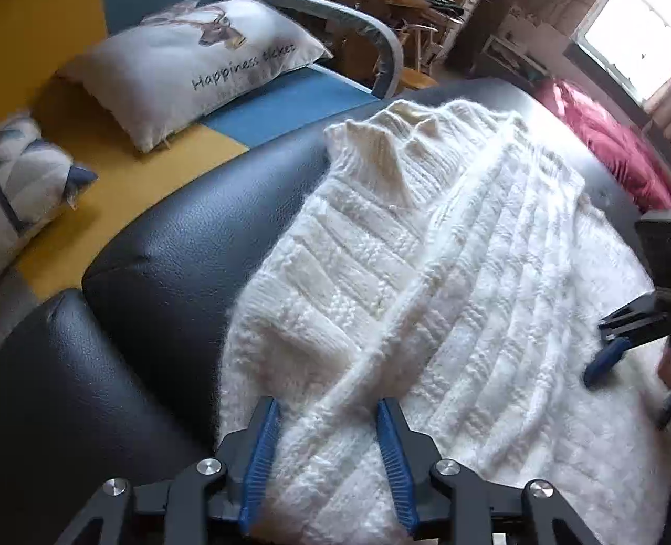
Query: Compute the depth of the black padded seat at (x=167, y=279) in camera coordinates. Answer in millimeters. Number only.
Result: 162
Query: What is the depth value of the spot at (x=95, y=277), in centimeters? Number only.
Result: 15.6
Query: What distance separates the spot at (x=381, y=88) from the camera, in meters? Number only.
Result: 0.659
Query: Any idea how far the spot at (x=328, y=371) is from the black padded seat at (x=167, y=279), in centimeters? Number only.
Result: 10.4
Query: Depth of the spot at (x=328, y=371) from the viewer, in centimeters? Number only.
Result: 12.8
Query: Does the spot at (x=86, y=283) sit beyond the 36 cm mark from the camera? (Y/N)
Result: N
